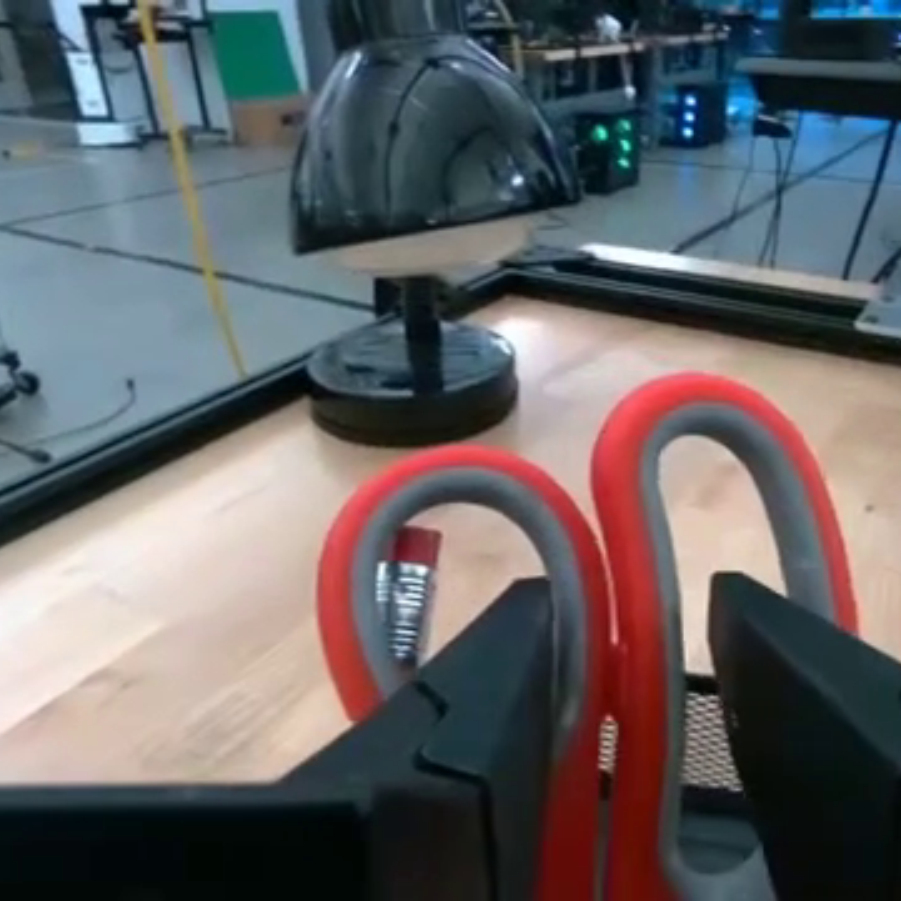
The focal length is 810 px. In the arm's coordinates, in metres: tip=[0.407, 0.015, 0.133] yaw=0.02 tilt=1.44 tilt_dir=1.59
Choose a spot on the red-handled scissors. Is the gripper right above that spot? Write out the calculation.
Red-handled scissors: pixel (604, 589)
Going straight down, the gripper lands at: (624, 599)
Error right in the picture ~ -0.003 m
Error up in the picture ~ 0.001 m
Picture right, in the arm's axes = (cos(yaw), sin(yaw)) = (cos(0.02), sin(0.02)) = (1.000, 0.020)
Picture up, in the arm's axes = (-sin(yaw), cos(yaw)) = (-0.020, 1.000)
Move = error right * picture right + error up * picture up = -0.003 * (1.000, 0.020) + 0.001 * (-0.020, 1.000) = (-0.003, 0.001) m
Target = tip + move = (0.407, 0.015) + (-0.003, 0.001) = (0.404, 0.016) m
Distance to move = sqrt((-0.003)**2 + 0.001**2) = 0.003 m
Lined up (within 0.02 m)? 0.003 < 0.02, so yes
